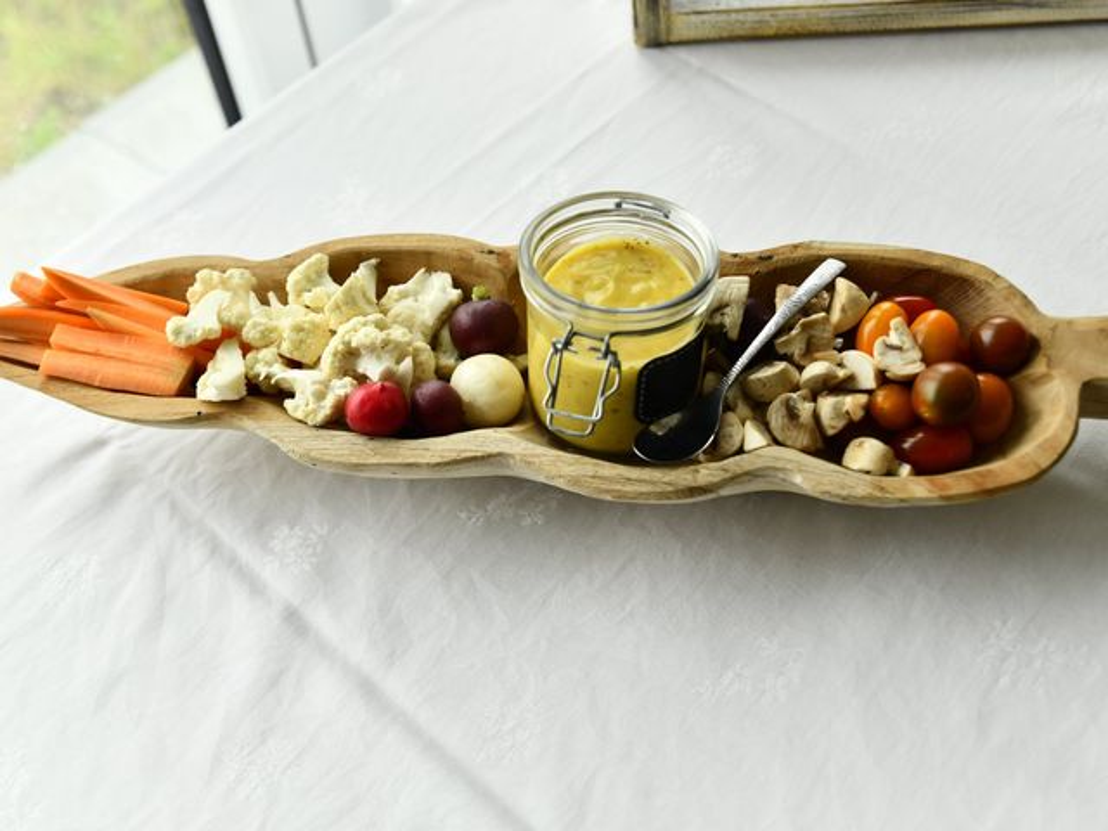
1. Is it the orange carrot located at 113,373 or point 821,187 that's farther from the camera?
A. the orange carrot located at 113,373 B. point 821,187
B
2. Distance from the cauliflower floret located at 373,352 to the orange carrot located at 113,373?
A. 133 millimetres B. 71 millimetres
A
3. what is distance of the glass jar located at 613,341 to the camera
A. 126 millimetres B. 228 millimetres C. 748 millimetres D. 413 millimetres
C
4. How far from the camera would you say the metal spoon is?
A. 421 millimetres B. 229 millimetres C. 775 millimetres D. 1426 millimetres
C
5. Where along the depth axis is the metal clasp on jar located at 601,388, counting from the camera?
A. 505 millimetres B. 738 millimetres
B
